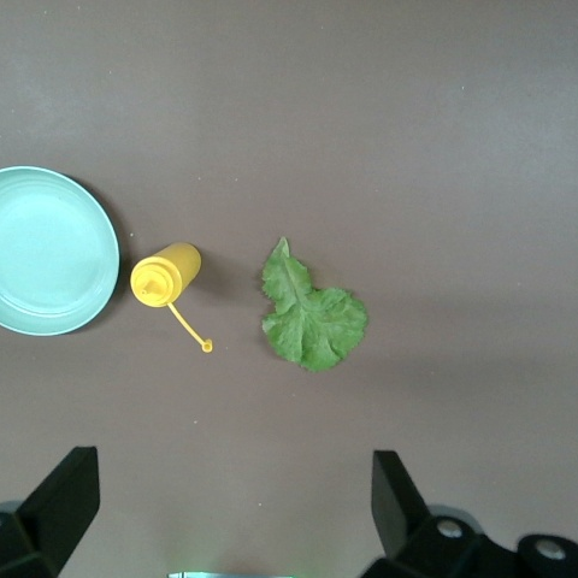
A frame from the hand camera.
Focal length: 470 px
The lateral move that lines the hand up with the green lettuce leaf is 6.8 cm to the right.
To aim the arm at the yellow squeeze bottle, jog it 8.3 cm to the left and 4.3 cm up.
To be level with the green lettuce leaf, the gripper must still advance 40.9 cm.
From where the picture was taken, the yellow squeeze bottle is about 41.4 cm away.
